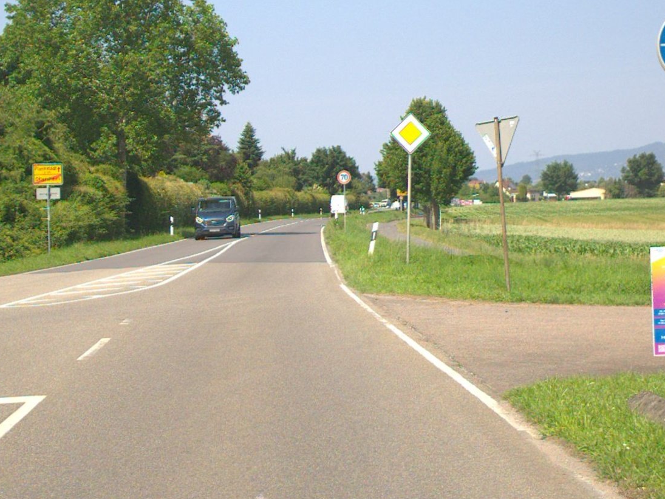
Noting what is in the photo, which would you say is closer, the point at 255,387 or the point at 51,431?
the point at 51,431

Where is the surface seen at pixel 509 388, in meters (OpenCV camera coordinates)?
(1.38, 1.08, 16.35)

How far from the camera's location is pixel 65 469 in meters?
11.8

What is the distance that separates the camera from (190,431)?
1349 centimetres

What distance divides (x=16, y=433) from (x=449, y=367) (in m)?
5.62

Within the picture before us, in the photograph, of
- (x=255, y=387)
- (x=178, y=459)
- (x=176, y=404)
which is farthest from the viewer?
(x=255, y=387)

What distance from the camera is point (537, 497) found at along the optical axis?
10.4m

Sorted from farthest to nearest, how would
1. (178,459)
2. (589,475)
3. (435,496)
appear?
(178,459), (589,475), (435,496)

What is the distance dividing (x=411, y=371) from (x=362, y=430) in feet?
14.5

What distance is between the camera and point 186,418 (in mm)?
14164

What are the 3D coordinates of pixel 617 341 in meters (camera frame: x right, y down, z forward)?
(2.97, 0.95, 21.73)

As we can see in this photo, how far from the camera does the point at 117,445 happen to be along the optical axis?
41.9ft

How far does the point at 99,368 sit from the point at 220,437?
18.6ft

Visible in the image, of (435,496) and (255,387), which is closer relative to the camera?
(435,496)

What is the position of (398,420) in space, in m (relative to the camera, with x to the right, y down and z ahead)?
(0.44, 1.12, 13.73)

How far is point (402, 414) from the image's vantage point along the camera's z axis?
1423cm

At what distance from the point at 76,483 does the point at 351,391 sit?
16.8ft

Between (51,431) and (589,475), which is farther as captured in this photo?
(51,431)

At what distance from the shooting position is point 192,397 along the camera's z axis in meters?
15.7

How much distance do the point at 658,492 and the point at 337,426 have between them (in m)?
3.82

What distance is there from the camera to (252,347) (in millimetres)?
20909

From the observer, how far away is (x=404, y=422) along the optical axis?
45.3 ft

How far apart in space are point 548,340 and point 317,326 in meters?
3.30
